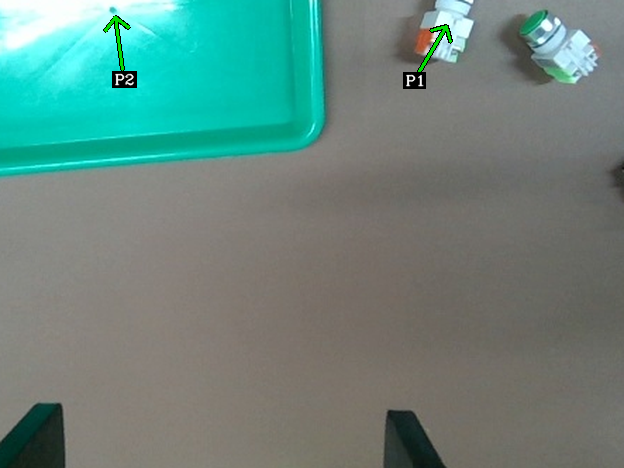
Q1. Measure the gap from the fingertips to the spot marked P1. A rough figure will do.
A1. About 39 centimeters straight-line.

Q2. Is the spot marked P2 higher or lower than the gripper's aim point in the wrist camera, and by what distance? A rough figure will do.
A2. Jog 22 centimeters up.

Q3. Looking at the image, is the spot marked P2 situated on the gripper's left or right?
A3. Left, judging by the image.

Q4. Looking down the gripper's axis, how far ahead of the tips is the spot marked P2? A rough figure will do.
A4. Looks like 31 centimeters.

